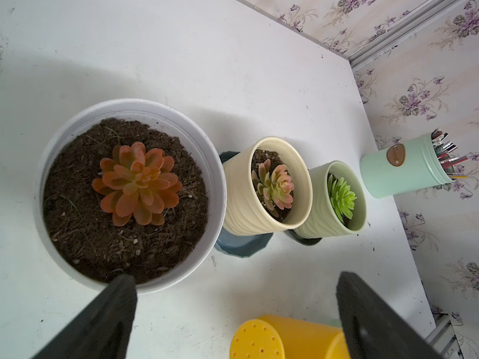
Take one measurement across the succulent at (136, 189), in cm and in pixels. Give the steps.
Real span: about 5.8 cm
Edges: (136, 142), (137, 222)
Span in pixels = sqrt((137 - 136)^2 + (222 - 142)^2) = 80 px
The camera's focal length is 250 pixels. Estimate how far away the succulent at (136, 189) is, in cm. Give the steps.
Distance from the camera = focal length * real span / span in pixels = 250 * 5.8 / 80 = 18.1 cm
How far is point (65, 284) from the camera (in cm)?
22.7
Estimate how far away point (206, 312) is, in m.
0.292
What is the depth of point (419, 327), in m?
0.547
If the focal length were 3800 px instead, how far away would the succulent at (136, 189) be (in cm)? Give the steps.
Distance from the camera = focal length * real span / span in pixels = 3800 * 5.8 / 80 = 275.5 cm
